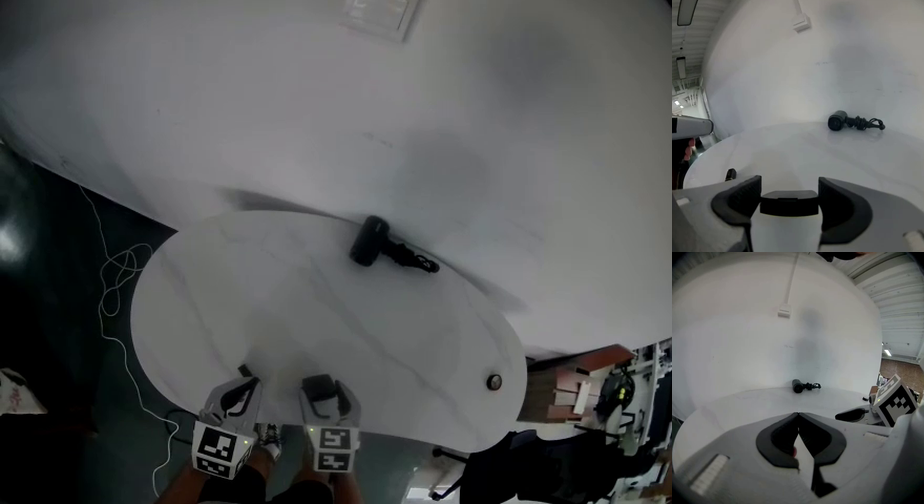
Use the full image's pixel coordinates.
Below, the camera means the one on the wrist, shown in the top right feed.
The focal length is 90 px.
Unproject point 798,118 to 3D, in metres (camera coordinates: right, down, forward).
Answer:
(0.000, -0.047, 0.587)

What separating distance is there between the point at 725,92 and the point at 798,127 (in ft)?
4.134

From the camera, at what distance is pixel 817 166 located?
0.670ft

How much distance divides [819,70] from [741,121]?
103.4 centimetres

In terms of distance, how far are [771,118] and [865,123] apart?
62.8cm

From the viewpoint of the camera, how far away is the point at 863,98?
1.211 ft

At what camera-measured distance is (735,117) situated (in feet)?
3.505

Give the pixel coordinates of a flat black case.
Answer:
(789, 204)

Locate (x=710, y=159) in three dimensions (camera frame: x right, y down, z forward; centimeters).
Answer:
(-34.9, 12.7, 24.6)

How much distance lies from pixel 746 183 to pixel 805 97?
507 mm

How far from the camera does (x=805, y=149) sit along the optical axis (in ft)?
0.917

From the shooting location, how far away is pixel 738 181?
72 millimetres

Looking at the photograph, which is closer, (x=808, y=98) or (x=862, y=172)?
(x=862, y=172)

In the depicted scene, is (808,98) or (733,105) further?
(733,105)

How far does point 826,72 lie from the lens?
16.31 inches

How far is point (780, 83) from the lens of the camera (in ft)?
1.845

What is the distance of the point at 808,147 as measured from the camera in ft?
0.946

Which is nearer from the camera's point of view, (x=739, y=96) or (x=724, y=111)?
(x=739, y=96)
